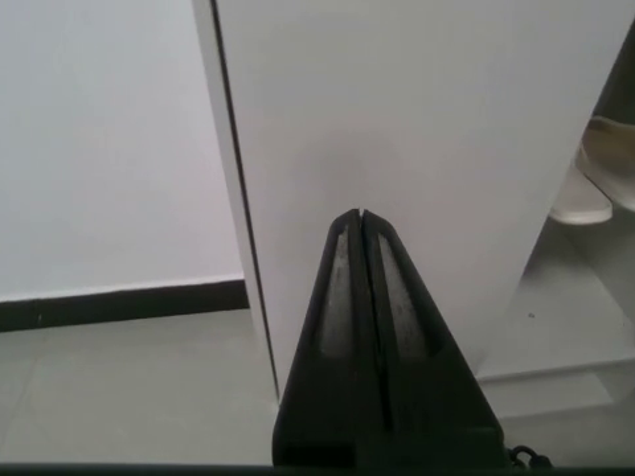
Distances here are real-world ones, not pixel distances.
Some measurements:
Judging from the image, how far is the point at 394,205 from the point at 450,142?
5.8 cm
Farther one, the point at 126,139 or the point at 450,142?
the point at 126,139
Seen from the camera, which is farther off, the point at 553,113 or the point at 494,390?
the point at 494,390
distance from camera to the point at 152,189?
61.0 cm
Tell me by how much the point at 394,205 is farther from the camera than the point at 261,155.
4.4 cm
